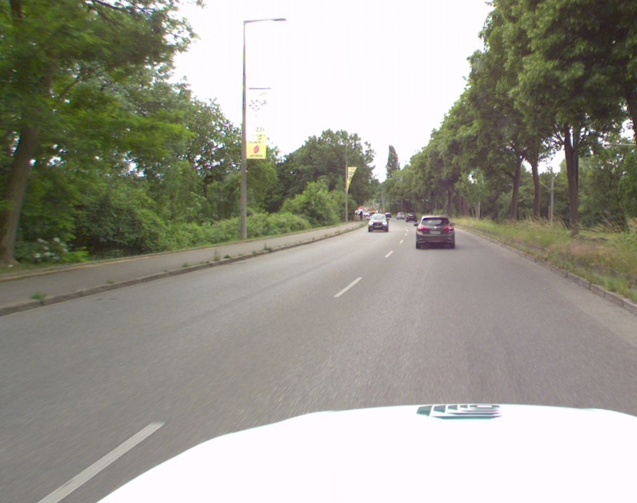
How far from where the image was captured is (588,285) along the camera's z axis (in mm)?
9486

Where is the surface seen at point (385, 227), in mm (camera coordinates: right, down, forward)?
(6030, -2000, 43823)

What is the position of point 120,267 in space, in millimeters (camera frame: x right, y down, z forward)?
(-4881, 368, 15275)

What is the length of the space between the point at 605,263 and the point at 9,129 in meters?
14.4

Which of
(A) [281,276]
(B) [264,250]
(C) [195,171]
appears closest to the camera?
(A) [281,276]

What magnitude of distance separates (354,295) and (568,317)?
423cm

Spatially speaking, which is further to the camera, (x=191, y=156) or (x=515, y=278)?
(x=191, y=156)

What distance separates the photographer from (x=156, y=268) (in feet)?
50.1

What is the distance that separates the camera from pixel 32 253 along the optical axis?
1504cm

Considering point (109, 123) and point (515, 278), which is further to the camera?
point (109, 123)

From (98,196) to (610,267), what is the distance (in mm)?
16135

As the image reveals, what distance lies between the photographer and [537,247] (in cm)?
1711

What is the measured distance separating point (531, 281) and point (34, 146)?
1308cm

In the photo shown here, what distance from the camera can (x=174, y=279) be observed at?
1393 cm

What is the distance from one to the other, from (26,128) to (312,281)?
808cm

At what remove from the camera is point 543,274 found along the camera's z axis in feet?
38.8

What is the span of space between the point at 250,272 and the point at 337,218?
50.1 metres

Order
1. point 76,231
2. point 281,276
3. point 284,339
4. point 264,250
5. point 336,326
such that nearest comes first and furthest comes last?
point 284,339 < point 336,326 < point 281,276 < point 76,231 < point 264,250

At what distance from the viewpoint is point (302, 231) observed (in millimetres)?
39134

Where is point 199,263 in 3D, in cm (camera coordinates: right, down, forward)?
(-325, 29, 1662)

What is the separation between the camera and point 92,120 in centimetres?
1521

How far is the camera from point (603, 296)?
27.7ft

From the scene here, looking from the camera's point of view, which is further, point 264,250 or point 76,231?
point 264,250
